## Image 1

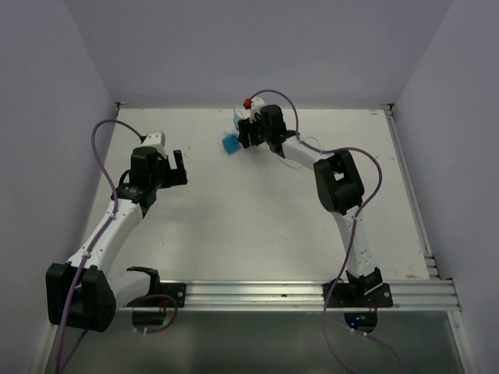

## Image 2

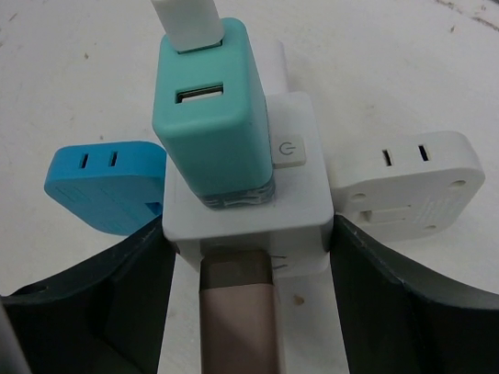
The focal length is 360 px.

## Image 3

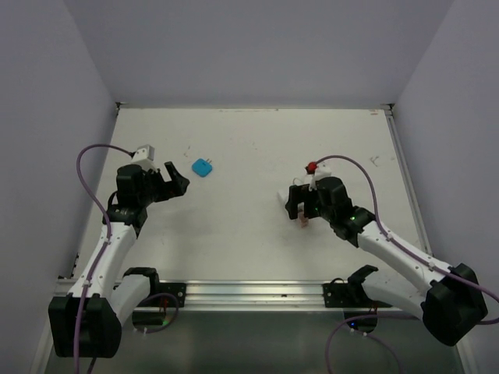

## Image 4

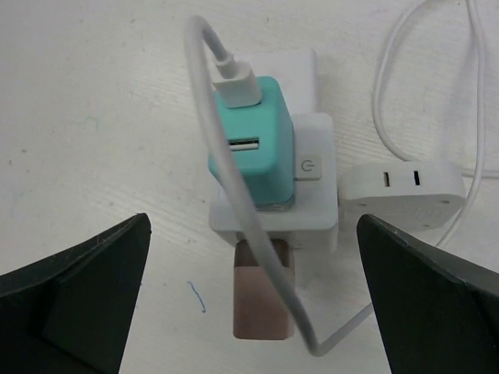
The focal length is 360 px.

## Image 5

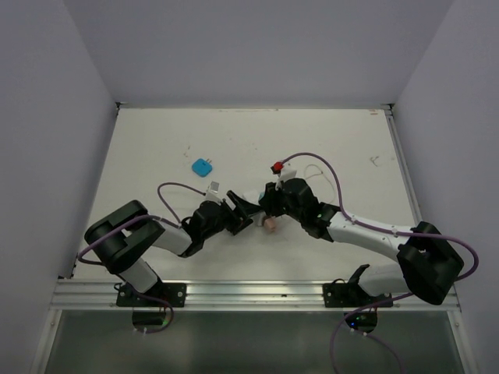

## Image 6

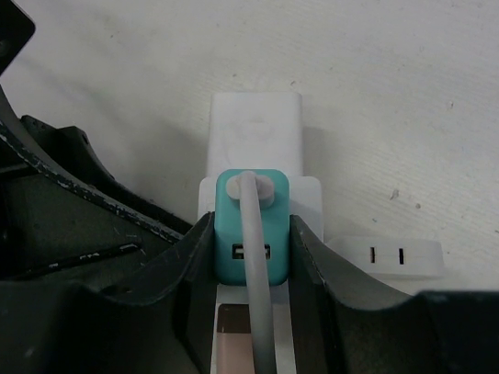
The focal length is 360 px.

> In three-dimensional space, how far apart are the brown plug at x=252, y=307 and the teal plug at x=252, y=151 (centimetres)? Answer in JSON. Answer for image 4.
{"value_cm": 7.7}
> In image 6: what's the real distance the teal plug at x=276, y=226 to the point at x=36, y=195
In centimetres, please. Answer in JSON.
{"value_cm": 9.1}
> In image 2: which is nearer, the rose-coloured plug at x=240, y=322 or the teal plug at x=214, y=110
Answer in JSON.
{"value": "teal plug"}
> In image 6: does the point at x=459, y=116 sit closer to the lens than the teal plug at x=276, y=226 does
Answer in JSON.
{"value": false}
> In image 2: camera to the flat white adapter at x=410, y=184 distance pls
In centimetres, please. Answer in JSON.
{"value_cm": 13.1}
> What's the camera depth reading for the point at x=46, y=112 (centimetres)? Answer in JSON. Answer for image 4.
{"value_cm": 28.2}
